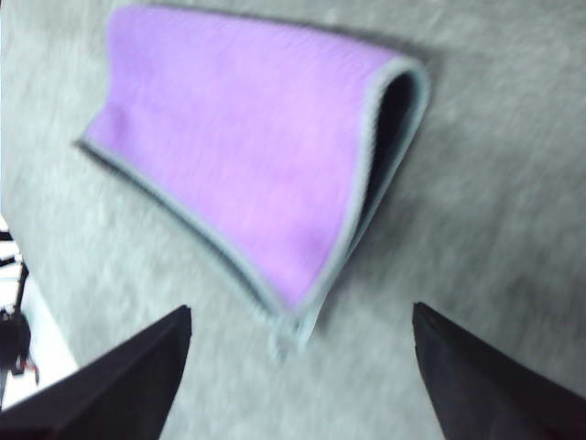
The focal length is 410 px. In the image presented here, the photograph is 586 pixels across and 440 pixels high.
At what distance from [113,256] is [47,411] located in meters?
0.259

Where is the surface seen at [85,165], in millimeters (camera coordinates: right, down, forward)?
(-186, -46, 360)

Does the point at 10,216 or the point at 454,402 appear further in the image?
the point at 10,216

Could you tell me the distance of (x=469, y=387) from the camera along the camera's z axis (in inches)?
3.55

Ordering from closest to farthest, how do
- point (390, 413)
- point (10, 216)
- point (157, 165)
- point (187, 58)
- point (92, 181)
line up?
point (390, 413) → point (187, 58) → point (157, 165) → point (92, 181) → point (10, 216)

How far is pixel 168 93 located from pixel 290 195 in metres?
0.123

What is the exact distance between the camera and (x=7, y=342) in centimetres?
43.7

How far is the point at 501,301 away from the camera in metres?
0.123

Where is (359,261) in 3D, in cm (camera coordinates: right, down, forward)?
(2.3, 1.7, 16.0)

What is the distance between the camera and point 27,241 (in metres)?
0.473

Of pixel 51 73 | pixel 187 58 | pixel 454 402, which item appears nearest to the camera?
pixel 454 402

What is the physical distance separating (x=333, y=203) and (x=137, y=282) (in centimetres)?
18.4

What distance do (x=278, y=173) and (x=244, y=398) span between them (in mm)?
109

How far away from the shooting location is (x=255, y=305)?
17.6 centimetres

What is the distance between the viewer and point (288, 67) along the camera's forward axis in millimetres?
171

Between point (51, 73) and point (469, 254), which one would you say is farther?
point (51, 73)

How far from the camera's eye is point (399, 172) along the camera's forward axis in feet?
0.493

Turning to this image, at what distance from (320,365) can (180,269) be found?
0.379 ft

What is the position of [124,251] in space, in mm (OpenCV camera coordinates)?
(-127, 24, 299)

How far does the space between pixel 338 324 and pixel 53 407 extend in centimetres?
10.9

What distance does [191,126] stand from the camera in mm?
232

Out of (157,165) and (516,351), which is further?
(157,165)

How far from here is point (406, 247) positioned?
5.73 inches
